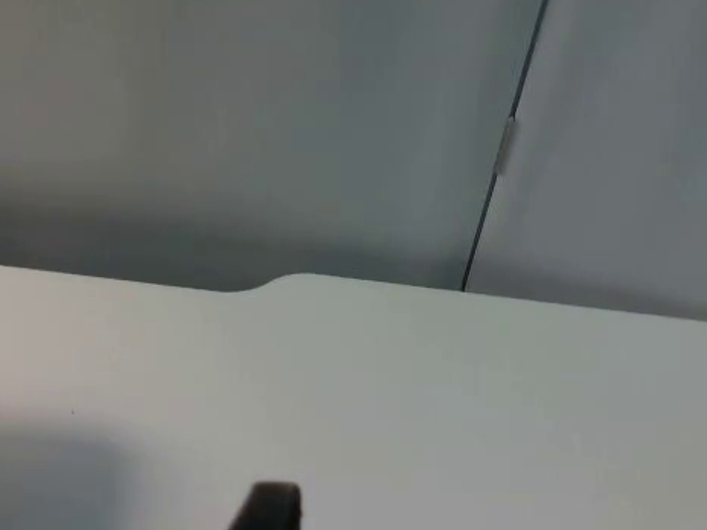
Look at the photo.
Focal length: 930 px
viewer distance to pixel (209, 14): 22 inches
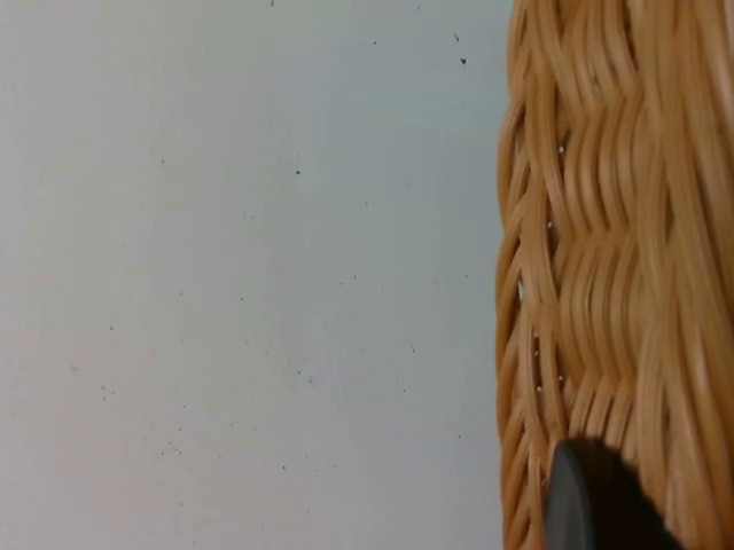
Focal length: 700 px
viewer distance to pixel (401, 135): 12 inches
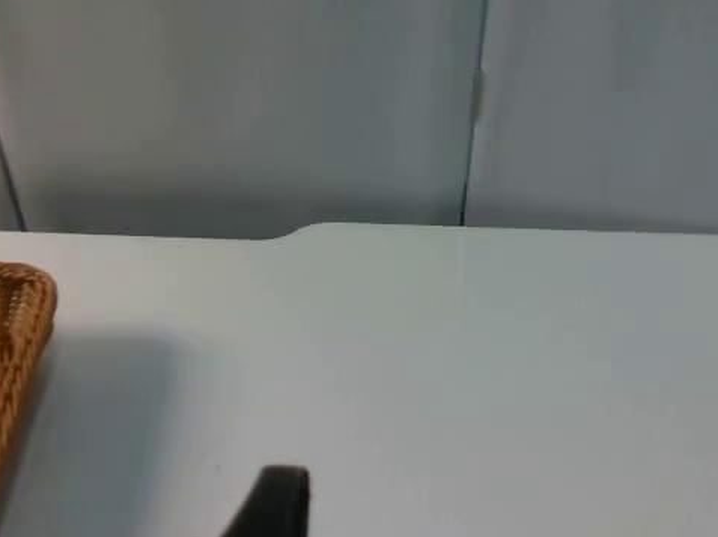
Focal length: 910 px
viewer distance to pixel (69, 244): 29 inches
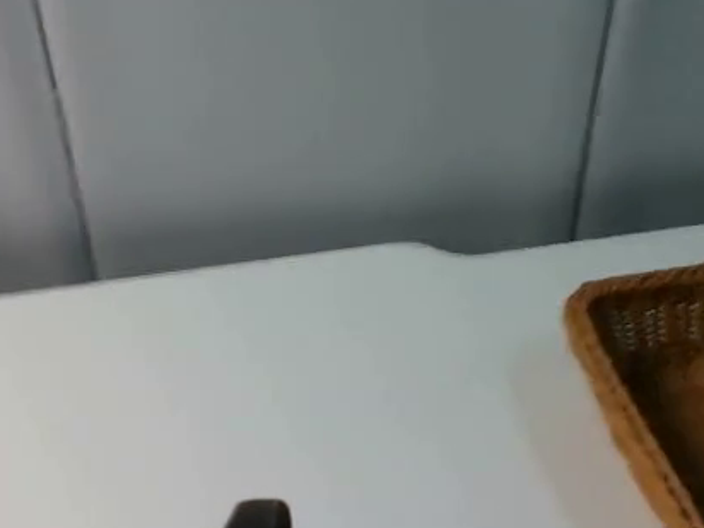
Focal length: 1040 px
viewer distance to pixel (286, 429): 27 inches
